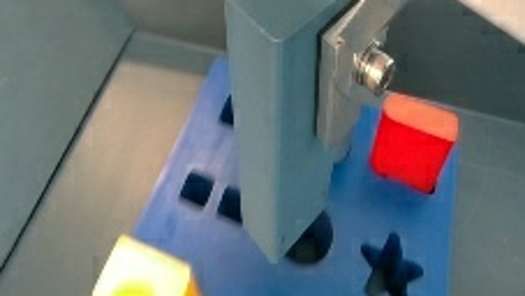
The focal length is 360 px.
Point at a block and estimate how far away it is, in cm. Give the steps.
Location: (415, 139)
Opposite edges: (378, 129), (447, 156)
Apparent size = √((447 − 378)² + (156 − 129)²) = 74 px
Actual size ≈ 5.1 cm
Distance = focal length × actual size / apparent size = 360 × 5.1 / 74 = 24.8 cm
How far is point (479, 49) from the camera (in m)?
0.357
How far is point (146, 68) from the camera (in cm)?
41.0
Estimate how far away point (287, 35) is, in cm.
10.6
